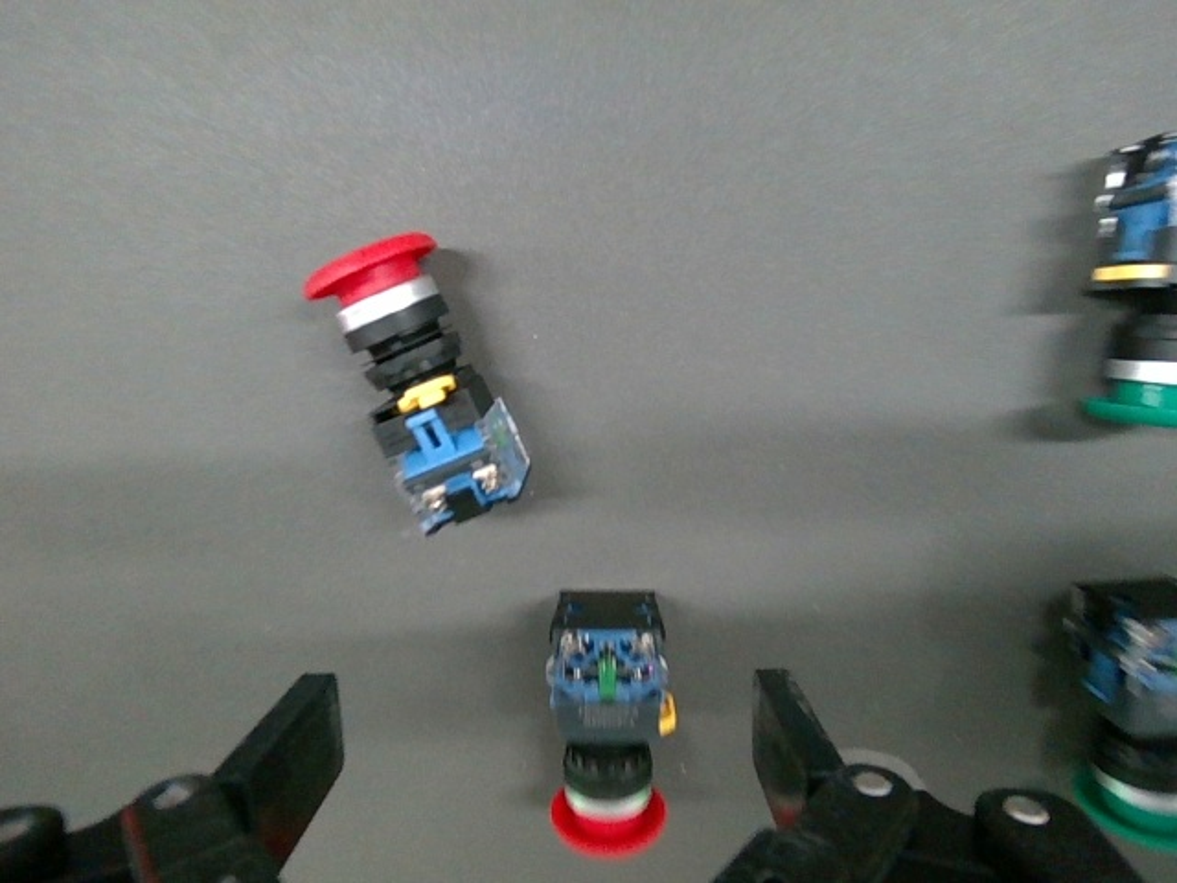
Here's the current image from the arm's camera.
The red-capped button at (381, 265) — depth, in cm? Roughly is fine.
About 18cm from the camera.
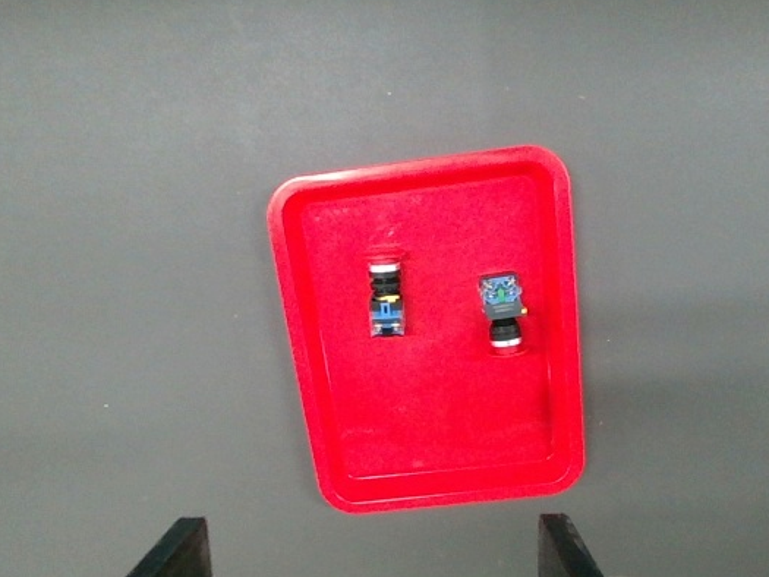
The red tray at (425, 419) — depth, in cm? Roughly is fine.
About 58cm from the camera.
